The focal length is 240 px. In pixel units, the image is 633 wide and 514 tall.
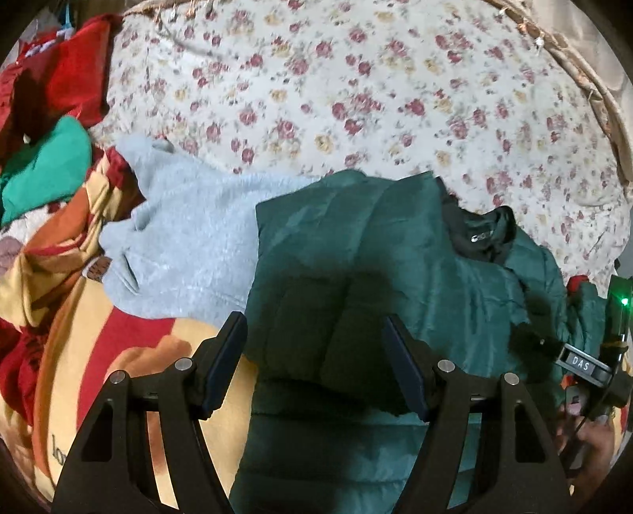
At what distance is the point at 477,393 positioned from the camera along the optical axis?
6.0 cm

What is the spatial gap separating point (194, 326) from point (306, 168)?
0.235 m

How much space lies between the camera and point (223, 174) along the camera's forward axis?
0.271 meters

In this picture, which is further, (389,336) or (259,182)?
(259,182)

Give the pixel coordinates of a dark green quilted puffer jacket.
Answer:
[356, 253]

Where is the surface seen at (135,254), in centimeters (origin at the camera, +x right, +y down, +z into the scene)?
(-19.7, -0.5, 21.9)

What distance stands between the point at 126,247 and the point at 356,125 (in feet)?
1.074

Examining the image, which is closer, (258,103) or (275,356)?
(275,356)

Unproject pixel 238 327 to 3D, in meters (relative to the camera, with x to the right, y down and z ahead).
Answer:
(-0.034, 0.031, 0.103)

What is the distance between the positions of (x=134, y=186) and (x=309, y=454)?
1.217ft

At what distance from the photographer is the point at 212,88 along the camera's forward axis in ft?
0.949

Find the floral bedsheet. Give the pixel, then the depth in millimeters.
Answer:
[356,79], 268 millimeters

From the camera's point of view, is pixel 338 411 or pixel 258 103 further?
pixel 258 103

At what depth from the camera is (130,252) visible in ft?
0.718

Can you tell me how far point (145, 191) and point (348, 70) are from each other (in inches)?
12.83

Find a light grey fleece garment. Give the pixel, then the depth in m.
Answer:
(186, 245), 0.247 m

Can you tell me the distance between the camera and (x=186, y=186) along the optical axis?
262 millimetres

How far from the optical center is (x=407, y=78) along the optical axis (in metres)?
0.254

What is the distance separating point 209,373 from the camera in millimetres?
72

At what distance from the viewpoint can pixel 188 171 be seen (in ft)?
0.884

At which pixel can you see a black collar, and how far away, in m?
(480, 242), 0.259 m
